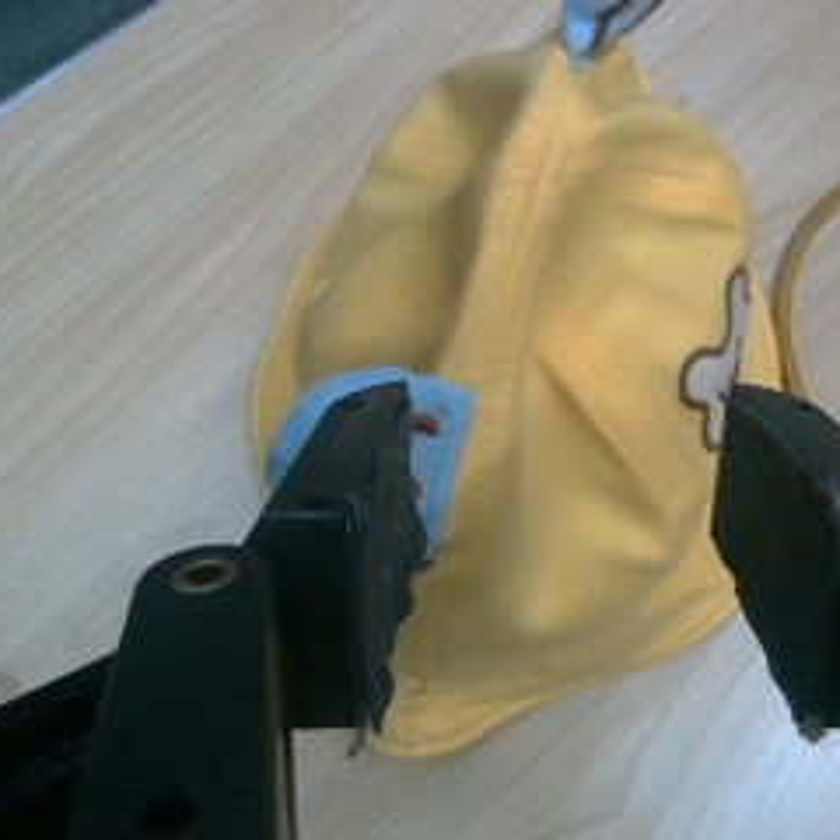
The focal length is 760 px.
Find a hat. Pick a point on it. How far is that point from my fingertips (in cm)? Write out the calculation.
Where the fingertips would meet: at (561, 471), depth ≈ 11.4 cm
Hat: at (526, 278), depth ≈ 16.3 cm
Forward = object depth - fingertip depth = 16.3 - 11.4 = 4.9 cm
Right of the fingertips ≈ -0.3 cm
Down from the fingertips ≈ -3.8 cm
Distance = sqrt(forward^2 + right^2 + down^2) = sqrt(4.9^2 + (-0.3)^2 + (-3.8)^2) = 6.2 cm
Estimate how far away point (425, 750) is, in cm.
22.8
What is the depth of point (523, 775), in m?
0.242
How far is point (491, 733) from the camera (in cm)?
24.6
